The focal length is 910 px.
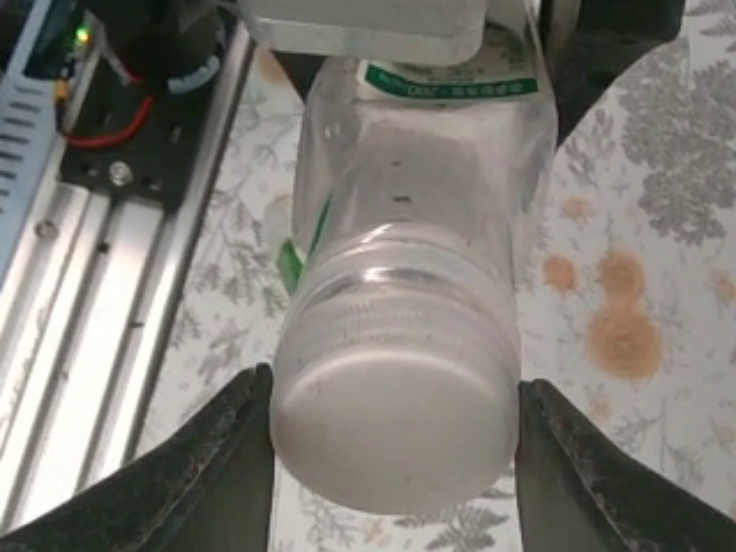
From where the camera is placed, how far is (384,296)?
0.140 meters

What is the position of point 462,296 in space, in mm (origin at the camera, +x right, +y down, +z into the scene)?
(15, 3, 144)

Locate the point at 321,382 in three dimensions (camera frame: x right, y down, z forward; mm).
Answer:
(-7, 16, 133)

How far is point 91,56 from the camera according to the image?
21.64 inches

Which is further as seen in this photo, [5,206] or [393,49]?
[5,206]

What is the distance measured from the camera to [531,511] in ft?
0.421

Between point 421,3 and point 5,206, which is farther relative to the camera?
point 5,206

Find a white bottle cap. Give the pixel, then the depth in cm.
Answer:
(393, 409), 13.5 cm

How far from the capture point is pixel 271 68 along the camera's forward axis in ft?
1.855

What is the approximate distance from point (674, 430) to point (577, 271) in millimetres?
108

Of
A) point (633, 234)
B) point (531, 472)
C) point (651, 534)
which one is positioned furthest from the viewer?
point (633, 234)

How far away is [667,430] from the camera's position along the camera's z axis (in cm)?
51.4

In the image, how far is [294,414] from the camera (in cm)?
13.6

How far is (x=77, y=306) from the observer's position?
1.644 ft

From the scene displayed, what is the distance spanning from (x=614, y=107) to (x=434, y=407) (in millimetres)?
494

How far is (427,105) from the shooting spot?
19.6cm

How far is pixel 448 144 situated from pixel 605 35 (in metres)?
0.045

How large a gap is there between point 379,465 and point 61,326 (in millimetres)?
390
